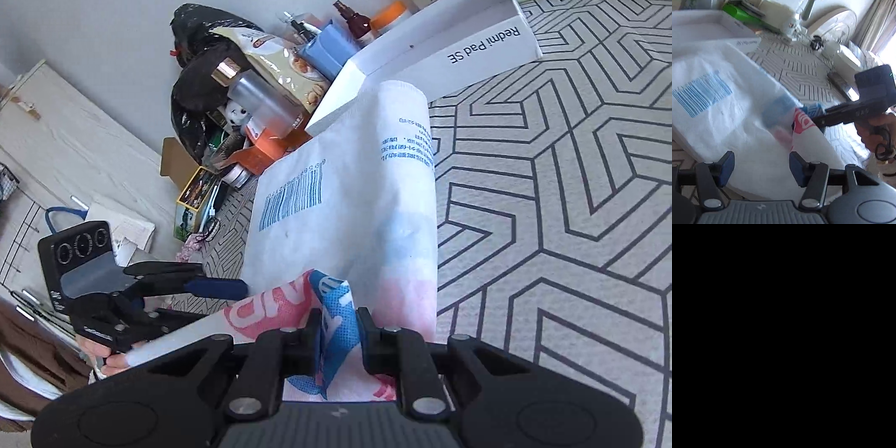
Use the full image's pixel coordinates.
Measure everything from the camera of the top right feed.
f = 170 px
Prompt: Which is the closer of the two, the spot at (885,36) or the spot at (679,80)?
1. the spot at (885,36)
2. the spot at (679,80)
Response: 2.

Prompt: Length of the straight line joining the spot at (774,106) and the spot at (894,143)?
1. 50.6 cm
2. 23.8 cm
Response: 2.

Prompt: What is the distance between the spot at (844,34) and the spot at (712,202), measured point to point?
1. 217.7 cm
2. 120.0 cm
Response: 1.

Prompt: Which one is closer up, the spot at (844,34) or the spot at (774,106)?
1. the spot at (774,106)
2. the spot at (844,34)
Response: 1.

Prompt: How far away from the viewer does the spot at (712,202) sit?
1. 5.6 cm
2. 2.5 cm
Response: 1.

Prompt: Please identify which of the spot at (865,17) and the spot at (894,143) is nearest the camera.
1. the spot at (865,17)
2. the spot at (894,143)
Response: 2.

